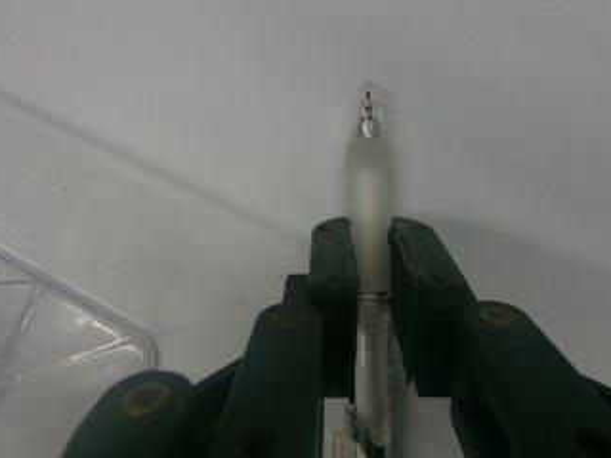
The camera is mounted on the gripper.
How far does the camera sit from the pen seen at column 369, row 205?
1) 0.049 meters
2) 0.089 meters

2

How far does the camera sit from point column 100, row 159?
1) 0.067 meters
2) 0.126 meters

2

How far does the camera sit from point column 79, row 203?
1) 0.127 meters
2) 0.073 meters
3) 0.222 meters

1

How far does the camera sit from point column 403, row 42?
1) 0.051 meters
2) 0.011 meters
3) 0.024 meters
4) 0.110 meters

4

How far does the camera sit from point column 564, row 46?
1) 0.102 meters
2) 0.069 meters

1

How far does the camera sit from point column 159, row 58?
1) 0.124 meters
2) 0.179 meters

1

